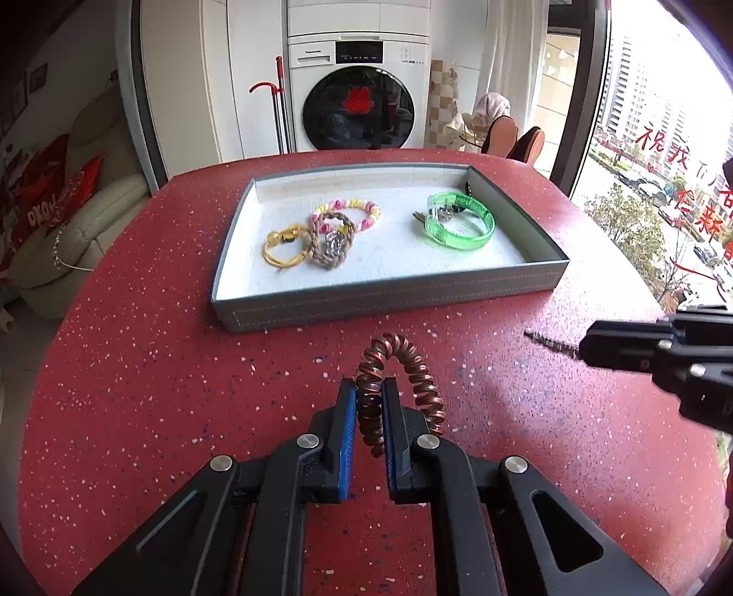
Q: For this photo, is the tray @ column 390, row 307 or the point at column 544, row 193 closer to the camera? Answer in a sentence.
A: Between the tray @ column 390, row 307 and the point at column 544, row 193, the lens is nearest to the tray @ column 390, row 307.
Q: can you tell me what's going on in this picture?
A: a black gripper is holding a brown spiral coil over a speckled red table, with a shallow box of bracelets and hair ties behind it, another gripper at the right, and a washing machine and windows in the background.
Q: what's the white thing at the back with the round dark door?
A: a front-loading washing machine
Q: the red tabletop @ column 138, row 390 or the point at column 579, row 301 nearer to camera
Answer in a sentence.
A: Of the two, the red tabletop @ column 138, row 390 and the point at column 579, row 301, the one nearest the camera is the red tabletop @ column 138, row 390.
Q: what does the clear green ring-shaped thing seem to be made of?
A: translucent plastic
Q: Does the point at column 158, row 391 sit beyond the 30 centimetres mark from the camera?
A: no
